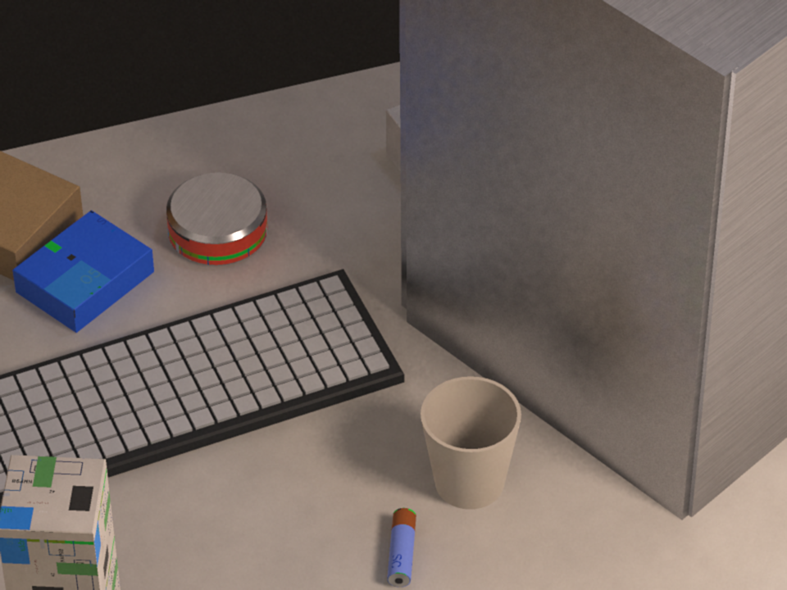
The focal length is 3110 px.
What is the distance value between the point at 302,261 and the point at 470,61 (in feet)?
1.249

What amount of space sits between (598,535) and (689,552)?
0.239ft

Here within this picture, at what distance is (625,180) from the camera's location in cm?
224.7

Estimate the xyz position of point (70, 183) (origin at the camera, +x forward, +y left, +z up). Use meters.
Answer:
(2.650, 0.275, 0.095)

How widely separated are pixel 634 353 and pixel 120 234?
19.53 inches

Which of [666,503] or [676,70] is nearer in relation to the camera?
[676,70]

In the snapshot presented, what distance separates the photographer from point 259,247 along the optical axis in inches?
103.99

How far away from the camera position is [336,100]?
277.4cm

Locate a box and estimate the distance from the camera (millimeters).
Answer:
[84, 270], 2591 millimeters

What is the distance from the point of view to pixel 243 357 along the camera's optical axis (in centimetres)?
254.2

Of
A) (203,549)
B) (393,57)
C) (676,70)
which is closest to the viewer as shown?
(676,70)

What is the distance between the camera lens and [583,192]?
2.295 meters

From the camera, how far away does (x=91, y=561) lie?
2.197 m

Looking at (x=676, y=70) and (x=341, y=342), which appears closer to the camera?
(x=676, y=70)

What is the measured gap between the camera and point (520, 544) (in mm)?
2425

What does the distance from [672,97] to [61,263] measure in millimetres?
656

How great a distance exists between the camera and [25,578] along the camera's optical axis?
7.270 ft

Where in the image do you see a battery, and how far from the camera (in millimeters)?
[402,547], 2400 millimeters

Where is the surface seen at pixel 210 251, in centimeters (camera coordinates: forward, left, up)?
(261.6, 15.4, 3.7)
